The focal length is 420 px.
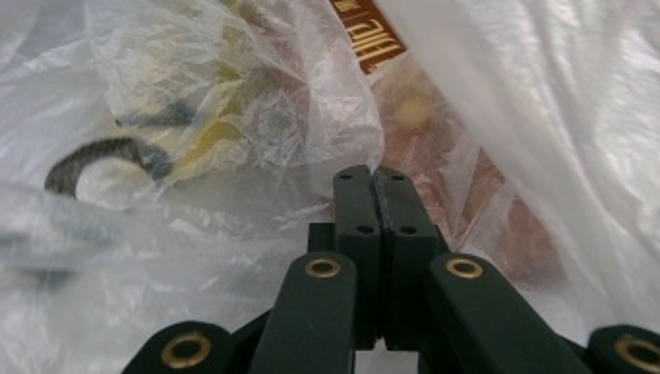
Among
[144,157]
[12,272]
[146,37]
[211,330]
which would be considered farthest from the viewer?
[146,37]

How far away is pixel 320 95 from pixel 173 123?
0.064 m

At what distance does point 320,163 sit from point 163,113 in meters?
0.073

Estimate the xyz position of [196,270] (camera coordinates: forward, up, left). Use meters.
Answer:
(0.149, -0.029, 0.047)

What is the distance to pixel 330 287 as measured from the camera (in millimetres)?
68

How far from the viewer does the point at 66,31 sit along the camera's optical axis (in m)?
0.202

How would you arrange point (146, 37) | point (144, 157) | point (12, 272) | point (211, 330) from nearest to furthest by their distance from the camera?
point (211, 330) < point (12, 272) < point (144, 157) < point (146, 37)

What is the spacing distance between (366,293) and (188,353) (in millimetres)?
35

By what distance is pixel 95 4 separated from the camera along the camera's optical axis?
20.7 cm

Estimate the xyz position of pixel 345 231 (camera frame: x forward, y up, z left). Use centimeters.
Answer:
(8.2, -0.9, -0.3)

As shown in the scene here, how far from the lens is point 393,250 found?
0.264 feet

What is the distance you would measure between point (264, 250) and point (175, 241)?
0.035m

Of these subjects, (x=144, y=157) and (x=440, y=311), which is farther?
(x=144, y=157)

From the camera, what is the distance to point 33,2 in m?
0.209

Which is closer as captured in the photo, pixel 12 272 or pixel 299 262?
pixel 299 262

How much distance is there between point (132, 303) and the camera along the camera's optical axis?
141 millimetres

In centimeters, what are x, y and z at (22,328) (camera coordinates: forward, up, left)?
(13.2, -4.4, 9.7)

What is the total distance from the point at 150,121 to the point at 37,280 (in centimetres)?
7.2

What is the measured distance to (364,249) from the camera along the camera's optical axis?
8.1 cm

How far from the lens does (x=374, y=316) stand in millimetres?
82

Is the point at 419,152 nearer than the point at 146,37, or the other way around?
the point at 419,152

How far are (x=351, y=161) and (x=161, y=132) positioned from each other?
0.081m

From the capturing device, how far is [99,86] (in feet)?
0.613
